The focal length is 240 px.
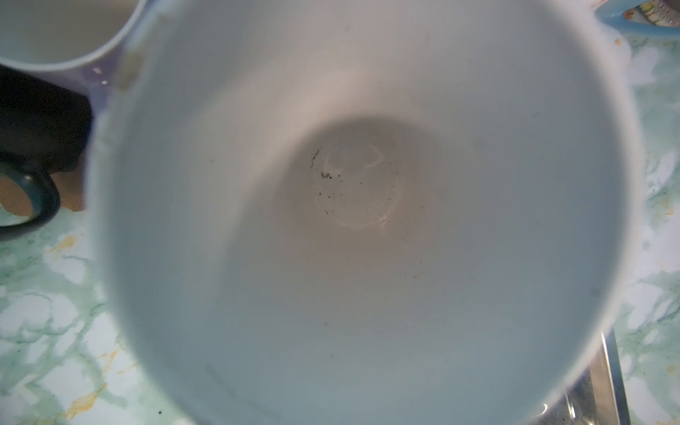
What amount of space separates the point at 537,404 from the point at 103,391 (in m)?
0.290

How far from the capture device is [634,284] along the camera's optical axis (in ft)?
0.723

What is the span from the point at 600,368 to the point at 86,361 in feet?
1.413

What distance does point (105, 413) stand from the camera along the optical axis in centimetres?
18.7

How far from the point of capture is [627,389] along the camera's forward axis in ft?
0.728

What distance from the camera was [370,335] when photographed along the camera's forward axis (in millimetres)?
81

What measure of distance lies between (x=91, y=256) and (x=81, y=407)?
4.31 inches

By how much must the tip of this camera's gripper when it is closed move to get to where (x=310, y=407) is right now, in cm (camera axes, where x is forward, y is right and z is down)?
(-3.6, -1.0, -0.3)

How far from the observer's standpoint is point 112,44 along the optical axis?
89 mm

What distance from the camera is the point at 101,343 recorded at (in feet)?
0.611

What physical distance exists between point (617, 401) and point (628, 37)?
30.1 centimetres

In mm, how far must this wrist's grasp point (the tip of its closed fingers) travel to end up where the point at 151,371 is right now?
64

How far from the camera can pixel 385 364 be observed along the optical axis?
0.235 ft

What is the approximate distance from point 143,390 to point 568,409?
36.5 centimetres

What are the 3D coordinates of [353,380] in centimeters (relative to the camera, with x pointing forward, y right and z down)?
(6.9, 0.0, 5.0)

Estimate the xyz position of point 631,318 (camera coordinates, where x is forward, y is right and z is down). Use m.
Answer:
(0.221, 0.256, 0.107)

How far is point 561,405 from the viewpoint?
0.217 meters

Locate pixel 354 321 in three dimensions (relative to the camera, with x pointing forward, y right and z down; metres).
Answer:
(0.086, 0.000, 0.042)

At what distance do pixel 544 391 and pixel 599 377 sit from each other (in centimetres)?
26.5

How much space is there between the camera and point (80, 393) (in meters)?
0.186
